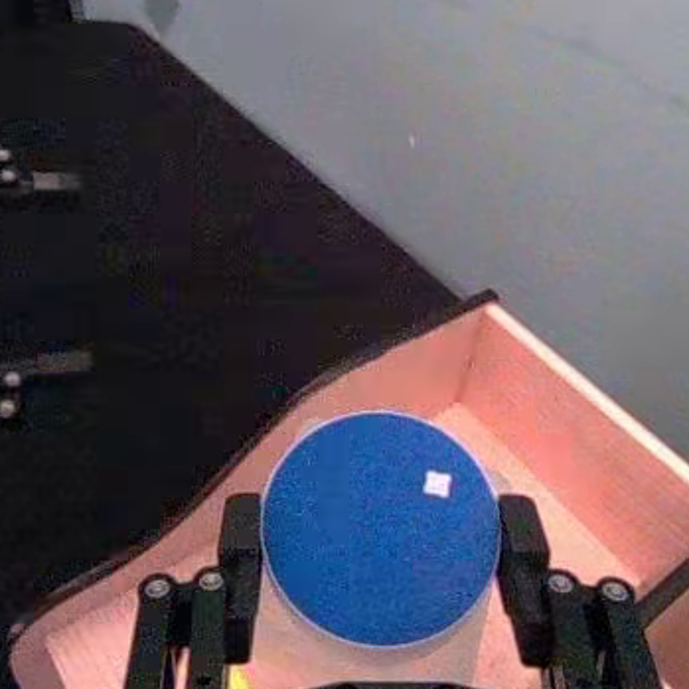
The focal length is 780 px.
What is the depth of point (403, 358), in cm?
26.6
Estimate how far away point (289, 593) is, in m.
0.15
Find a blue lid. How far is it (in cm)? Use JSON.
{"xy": [378, 508], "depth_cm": 15.6}
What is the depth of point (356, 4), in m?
0.47
